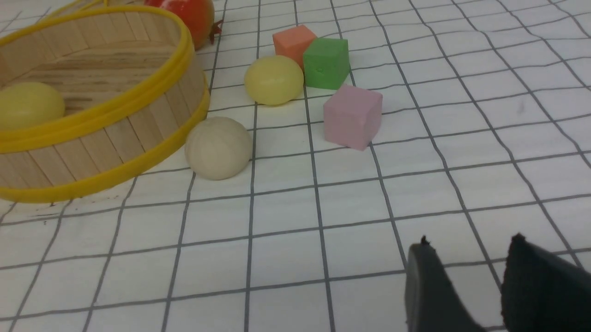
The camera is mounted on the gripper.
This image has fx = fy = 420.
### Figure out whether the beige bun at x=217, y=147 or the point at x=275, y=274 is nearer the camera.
Going with the point at x=275, y=274.

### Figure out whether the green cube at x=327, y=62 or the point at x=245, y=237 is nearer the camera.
Going with the point at x=245, y=237.

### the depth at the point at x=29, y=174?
That's 29.8 centimeters.

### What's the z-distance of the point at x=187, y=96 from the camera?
It's roughly 34.5 centimeters from the lens.

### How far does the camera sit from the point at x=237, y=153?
That's 31.3 centimeters.

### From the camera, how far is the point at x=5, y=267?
Somewhere near 29.0 centimeters.

